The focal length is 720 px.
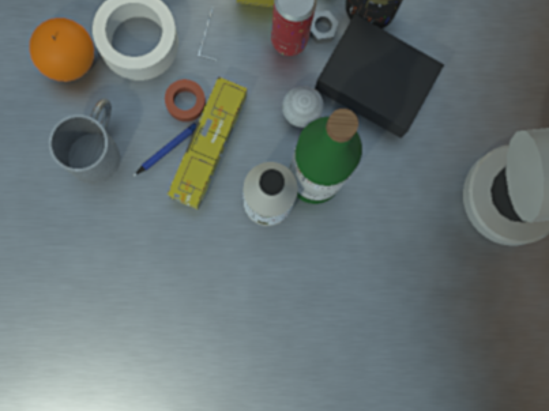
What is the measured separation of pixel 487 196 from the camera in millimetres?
986

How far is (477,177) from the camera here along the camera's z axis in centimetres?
98.9

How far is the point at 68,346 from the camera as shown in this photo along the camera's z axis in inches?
38.22

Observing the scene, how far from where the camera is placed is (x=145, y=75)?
3.308 ft

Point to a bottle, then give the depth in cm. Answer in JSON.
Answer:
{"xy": [269, 193], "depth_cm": 84.1}

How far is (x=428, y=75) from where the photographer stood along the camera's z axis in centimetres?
99.4

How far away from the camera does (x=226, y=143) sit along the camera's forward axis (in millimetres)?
1017

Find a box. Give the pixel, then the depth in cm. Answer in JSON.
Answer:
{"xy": [207, 143], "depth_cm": 97.8}
